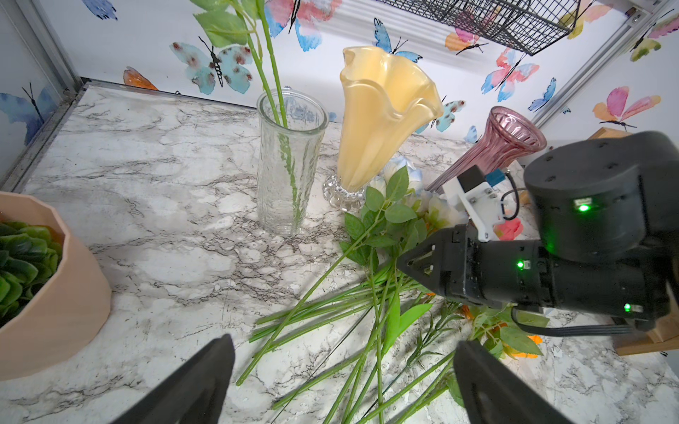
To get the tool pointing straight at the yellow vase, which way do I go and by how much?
2.2 in to the right, then 2.3 in up

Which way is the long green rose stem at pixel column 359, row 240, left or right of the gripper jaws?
Right

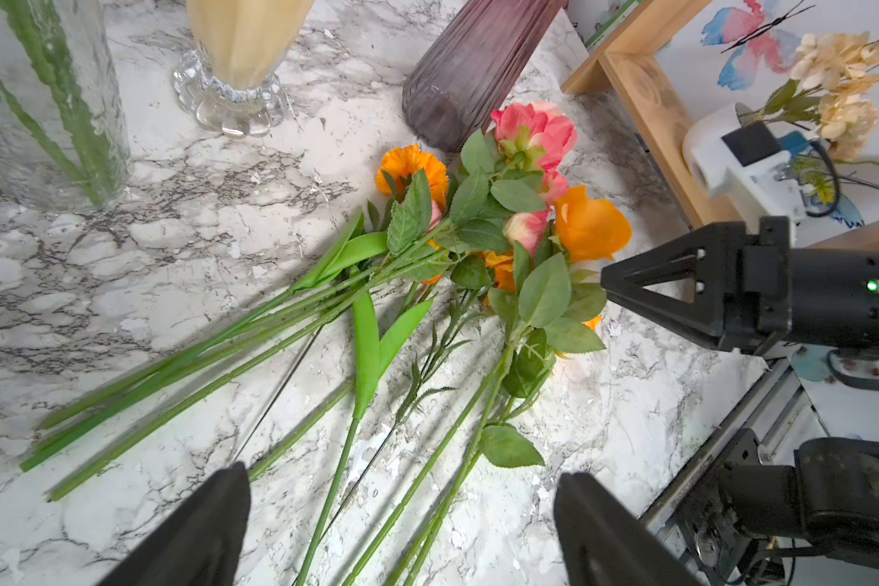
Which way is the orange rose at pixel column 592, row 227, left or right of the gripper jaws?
Right

